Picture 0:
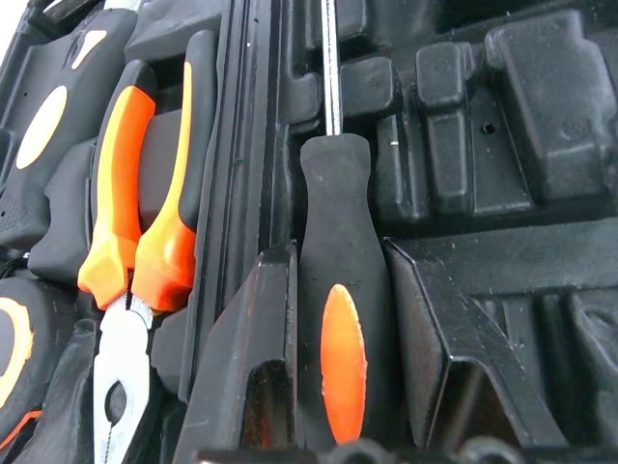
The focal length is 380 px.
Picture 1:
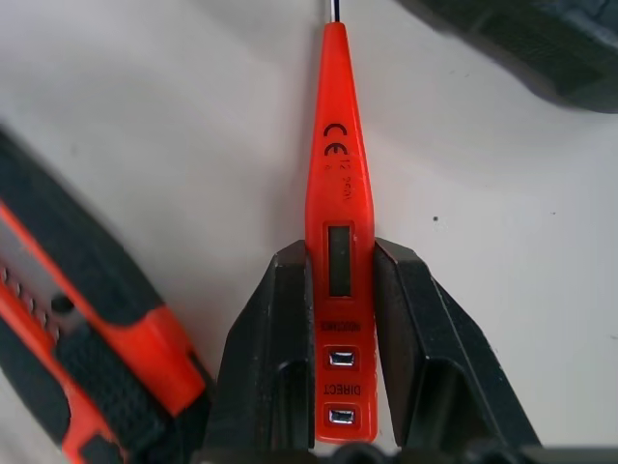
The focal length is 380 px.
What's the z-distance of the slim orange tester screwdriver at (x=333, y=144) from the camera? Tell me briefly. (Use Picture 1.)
Estimated at 90 millimeters.
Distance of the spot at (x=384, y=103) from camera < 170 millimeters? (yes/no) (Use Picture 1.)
yes
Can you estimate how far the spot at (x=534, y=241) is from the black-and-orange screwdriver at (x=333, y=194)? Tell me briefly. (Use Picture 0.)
Around 50 millimeters, point to point.
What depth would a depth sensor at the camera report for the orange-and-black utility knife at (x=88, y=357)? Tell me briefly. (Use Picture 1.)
Close to 89 millimeters.
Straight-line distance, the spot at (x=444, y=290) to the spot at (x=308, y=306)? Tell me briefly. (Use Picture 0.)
Best guess: 28 millimeters.
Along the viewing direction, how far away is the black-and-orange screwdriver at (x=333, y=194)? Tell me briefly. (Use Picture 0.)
Maybe 92 millimeters.
